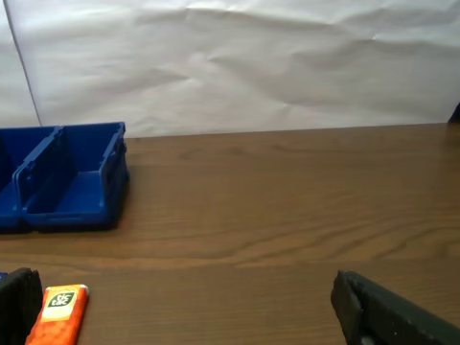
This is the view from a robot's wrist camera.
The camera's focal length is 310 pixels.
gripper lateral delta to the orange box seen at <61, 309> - Left: 111 millimetres.
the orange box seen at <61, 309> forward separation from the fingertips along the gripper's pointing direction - 104 millimetres.
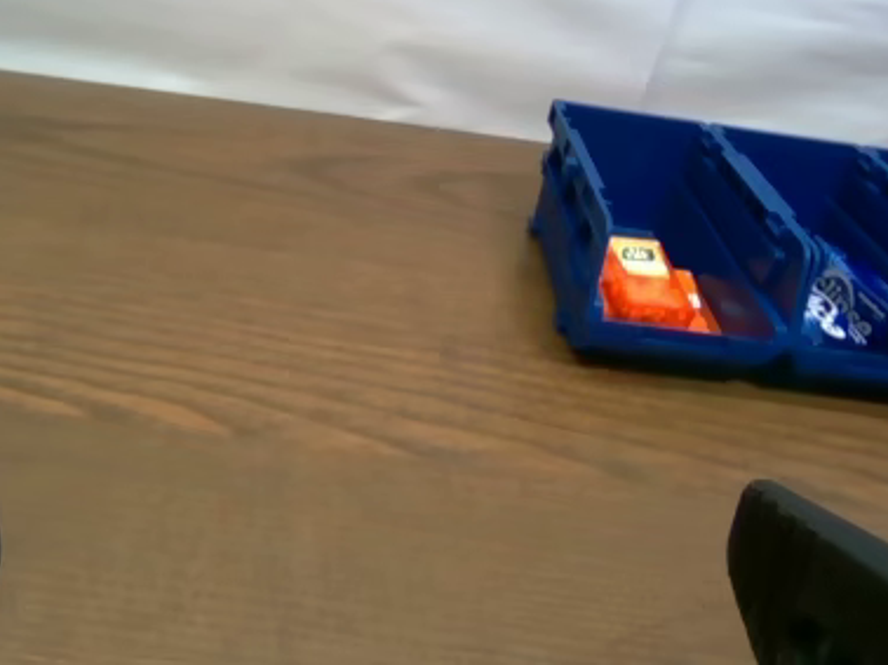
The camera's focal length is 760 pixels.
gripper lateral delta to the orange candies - Right: 140 millimetres.
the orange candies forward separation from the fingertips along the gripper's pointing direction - 279 millimetres.
